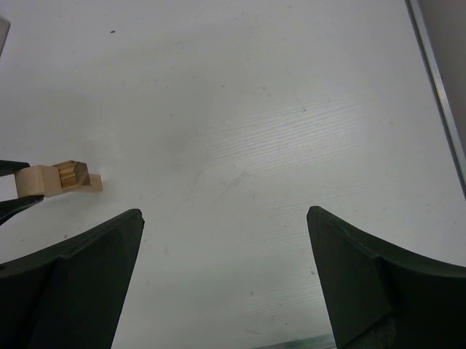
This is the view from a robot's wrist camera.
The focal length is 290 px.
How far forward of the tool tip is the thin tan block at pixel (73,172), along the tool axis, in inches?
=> The thin tan block at pixel (73,172): 5.2 inches.
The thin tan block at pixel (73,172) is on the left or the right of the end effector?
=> Left!
